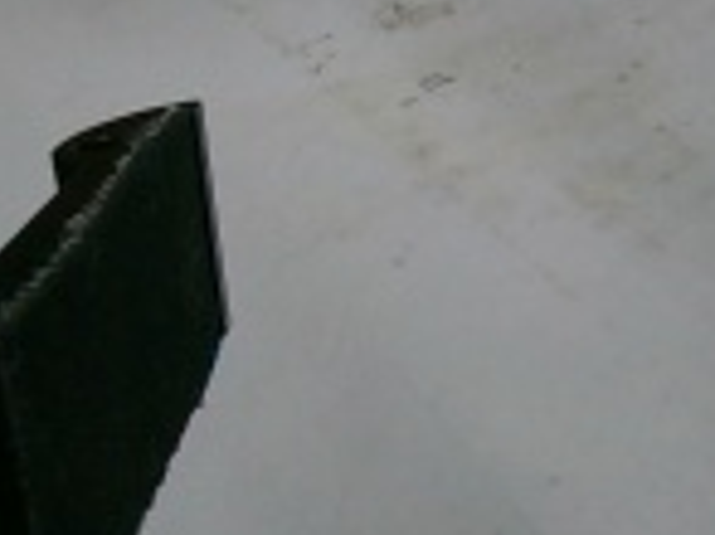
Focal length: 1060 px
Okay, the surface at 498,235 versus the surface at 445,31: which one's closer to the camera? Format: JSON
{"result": "surface at 498,235"}
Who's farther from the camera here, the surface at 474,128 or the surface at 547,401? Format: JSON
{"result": "surface at 474,128"}
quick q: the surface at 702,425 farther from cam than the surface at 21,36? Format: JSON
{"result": false}
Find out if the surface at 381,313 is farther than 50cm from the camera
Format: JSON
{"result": false}
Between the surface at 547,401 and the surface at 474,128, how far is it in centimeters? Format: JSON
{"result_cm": 8.0}
